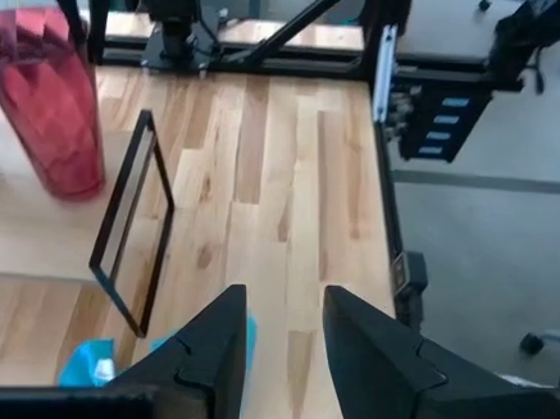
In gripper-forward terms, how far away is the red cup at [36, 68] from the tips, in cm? Approximately 22.8 cm
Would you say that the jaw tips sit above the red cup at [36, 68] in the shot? No
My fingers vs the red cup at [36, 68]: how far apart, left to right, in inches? 6.7 in to the left
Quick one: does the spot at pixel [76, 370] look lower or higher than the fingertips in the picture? Lower
